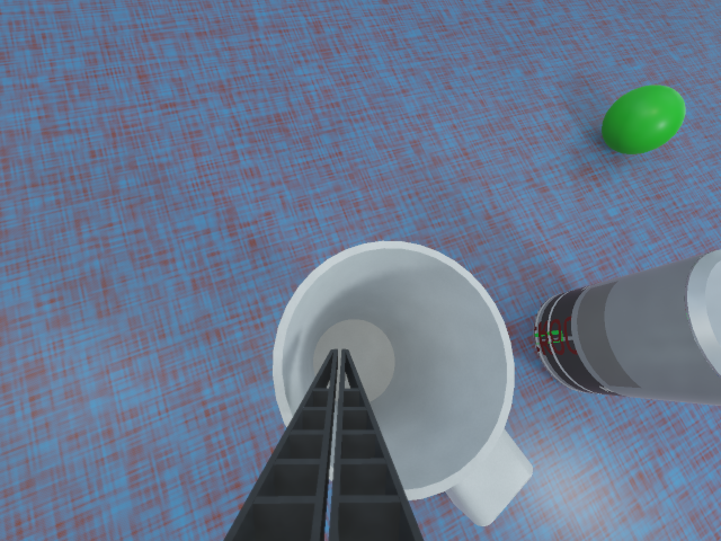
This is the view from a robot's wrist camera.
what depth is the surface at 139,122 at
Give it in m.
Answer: 0.237
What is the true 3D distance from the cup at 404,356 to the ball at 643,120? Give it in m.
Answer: 0.284
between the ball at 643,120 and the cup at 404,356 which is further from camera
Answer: ball
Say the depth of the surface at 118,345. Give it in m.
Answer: 0.194
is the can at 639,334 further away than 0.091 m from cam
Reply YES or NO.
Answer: YES
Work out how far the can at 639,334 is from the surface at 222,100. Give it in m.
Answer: 0.316
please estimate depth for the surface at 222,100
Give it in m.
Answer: 0.255
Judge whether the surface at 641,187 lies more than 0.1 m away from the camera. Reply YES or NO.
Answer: YES
